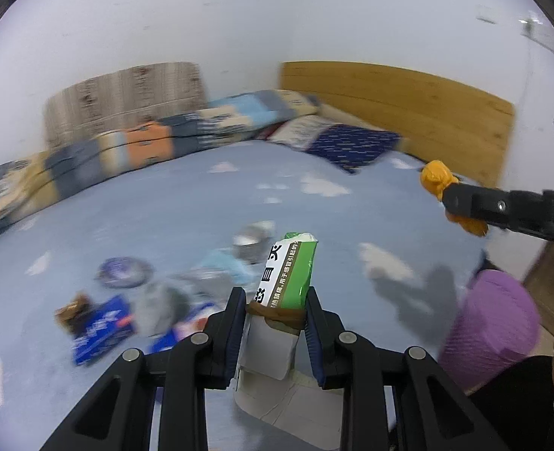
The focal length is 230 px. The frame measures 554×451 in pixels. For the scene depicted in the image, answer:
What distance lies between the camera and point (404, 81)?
2.486ft

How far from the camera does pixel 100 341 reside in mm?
185

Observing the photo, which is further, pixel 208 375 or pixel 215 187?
pixel 215 187

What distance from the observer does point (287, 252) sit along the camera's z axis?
123mm

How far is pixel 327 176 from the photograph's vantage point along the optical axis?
2.170 feet

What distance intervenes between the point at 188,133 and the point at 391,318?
84.9cm

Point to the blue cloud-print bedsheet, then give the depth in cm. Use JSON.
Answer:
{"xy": [184, 205], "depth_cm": 49.9}

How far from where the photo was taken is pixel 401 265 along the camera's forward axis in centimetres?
35.0

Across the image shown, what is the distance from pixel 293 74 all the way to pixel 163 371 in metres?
1.540

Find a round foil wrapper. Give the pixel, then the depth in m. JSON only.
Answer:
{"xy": [124, 272], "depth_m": 0.278}

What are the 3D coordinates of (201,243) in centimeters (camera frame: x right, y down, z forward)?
(-13.0, 3.0, 38.5)

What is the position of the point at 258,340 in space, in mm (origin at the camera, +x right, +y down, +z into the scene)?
(-8, 53, 97)

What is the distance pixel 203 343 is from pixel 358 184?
0.624 m

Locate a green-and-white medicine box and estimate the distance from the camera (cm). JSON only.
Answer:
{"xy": [289, 275], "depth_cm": 11.4}

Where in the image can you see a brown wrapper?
(72,309)

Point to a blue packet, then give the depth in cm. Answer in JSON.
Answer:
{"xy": [103, 328], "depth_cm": 19.7}

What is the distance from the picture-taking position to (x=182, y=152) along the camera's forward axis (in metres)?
0.790

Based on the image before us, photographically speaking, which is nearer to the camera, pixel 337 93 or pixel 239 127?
pixel 239 127

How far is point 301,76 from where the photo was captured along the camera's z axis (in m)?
1.186

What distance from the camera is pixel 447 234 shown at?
428 millimetres

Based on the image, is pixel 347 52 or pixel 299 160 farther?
pixel 347 52

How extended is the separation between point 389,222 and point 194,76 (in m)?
1.027
